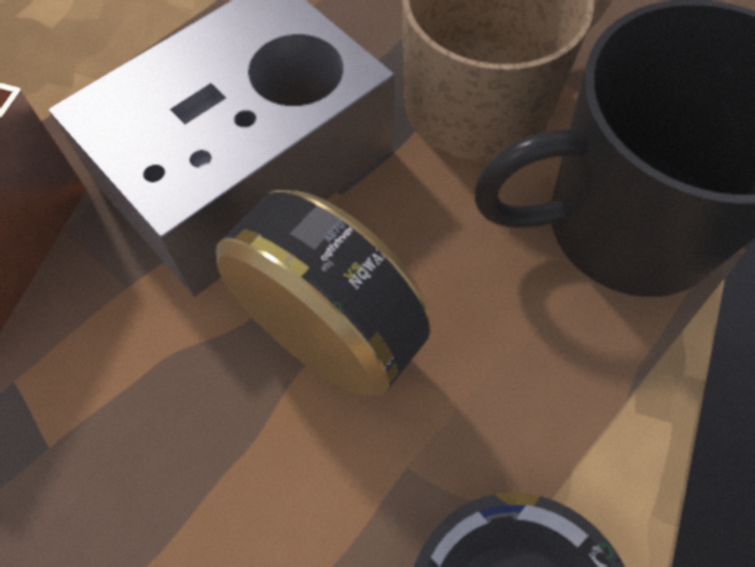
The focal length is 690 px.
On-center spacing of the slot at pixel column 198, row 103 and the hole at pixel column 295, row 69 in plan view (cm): 4.5
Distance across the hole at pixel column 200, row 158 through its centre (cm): 0.9
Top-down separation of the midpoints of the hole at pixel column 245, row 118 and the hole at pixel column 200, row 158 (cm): 2.7
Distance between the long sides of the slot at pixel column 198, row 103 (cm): 1.2
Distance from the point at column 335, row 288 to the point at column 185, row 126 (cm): 11.5
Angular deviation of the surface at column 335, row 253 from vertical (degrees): 80
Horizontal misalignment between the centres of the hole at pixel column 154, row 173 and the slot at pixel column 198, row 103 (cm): 3.9
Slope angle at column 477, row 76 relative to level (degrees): 88
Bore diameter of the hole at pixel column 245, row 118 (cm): 1.0
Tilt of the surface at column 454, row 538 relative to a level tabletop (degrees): 52
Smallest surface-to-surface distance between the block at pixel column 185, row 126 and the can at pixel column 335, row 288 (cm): 1.2
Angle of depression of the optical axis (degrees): 64
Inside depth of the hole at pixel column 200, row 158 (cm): 0.5
